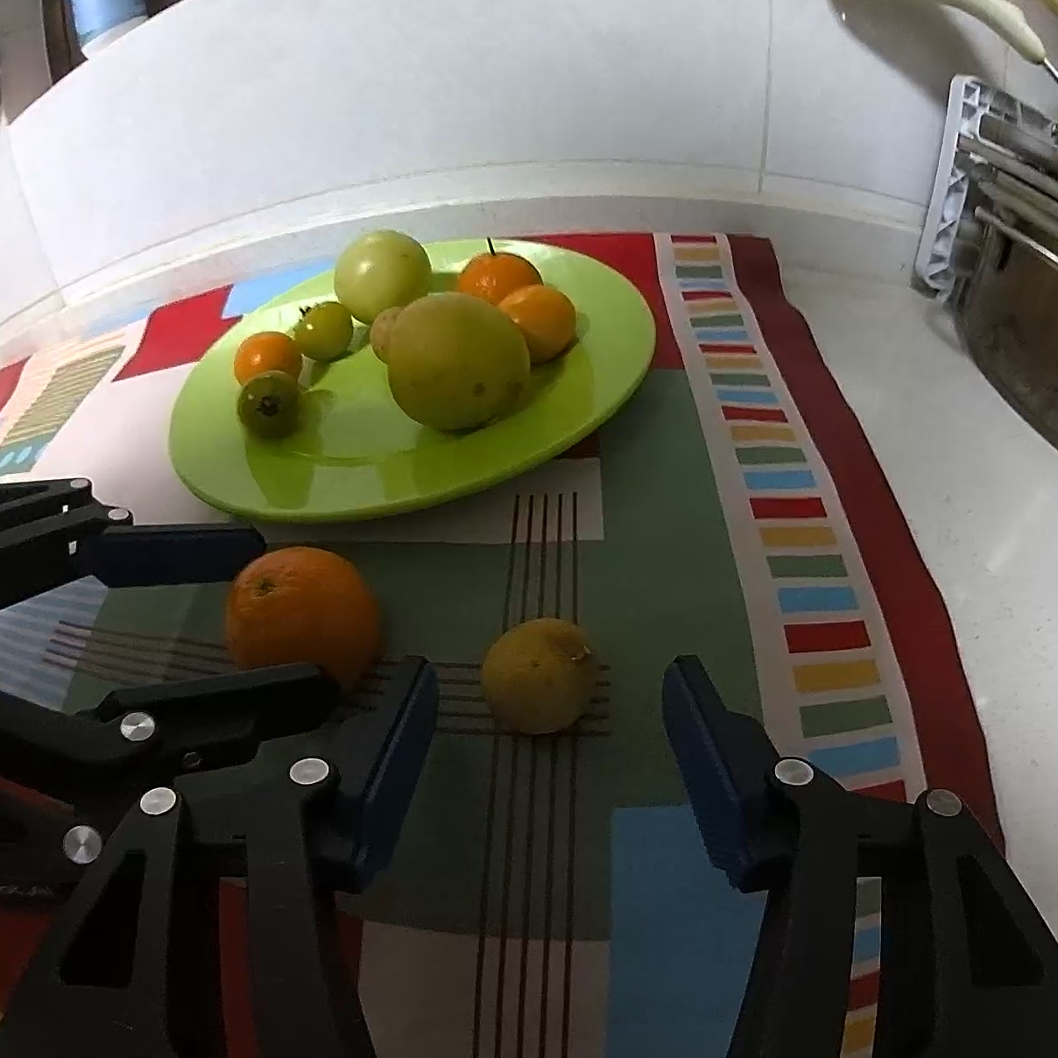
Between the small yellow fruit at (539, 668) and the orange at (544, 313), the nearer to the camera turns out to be the small yellow fruit.
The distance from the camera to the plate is 19 cm.
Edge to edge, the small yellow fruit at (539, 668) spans 3 cm.
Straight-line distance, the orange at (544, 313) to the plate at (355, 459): 9 cm.
